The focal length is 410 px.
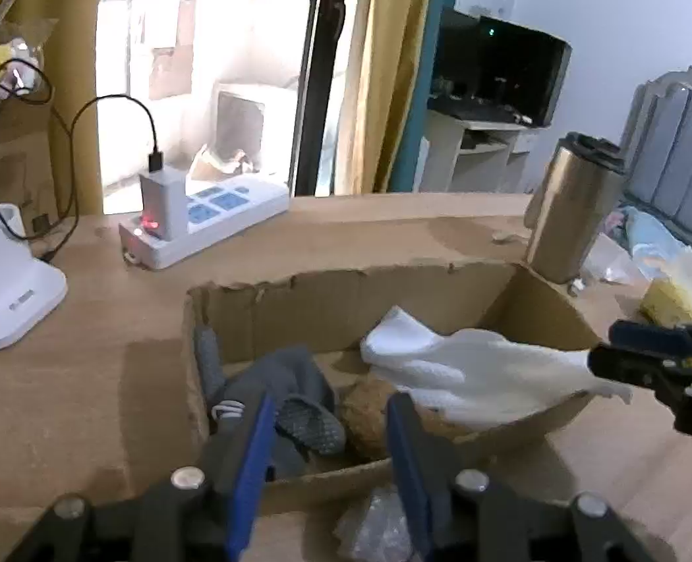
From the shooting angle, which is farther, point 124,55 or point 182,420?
point 124,55

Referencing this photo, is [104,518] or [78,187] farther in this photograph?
[78,187]

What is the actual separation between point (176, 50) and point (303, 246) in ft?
7.268

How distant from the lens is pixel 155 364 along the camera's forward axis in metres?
0.257

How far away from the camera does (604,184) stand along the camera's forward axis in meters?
0.352

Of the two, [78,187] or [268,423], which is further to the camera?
[78,187]

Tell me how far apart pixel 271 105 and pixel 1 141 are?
2.096 meters

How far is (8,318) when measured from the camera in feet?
0.778

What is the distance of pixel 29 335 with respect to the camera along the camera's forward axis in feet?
0.806

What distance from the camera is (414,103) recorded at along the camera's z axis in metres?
1.080

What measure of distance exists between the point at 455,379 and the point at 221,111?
97.77 inches

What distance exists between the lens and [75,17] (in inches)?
12.33

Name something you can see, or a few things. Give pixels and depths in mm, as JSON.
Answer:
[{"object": "power strip", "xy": [203, 223], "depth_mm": 368}, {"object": "low cardboard box", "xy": [360, 292], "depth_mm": 271}, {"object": "white foam sheet", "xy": [480, 369], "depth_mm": 254}, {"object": "crumpled plastic bag", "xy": [375, 530], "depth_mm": 160}, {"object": "brown teddy bear", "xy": [371, 411], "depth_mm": 215}]

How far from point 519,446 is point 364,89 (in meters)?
0.891

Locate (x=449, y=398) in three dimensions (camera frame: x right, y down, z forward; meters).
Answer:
(0.069, 0.076, 0.253)

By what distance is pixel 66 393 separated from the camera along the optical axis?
0.218 meters

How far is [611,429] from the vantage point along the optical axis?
0.871ft

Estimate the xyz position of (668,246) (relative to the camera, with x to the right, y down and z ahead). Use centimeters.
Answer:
(136.5, -16.6, 130.0)
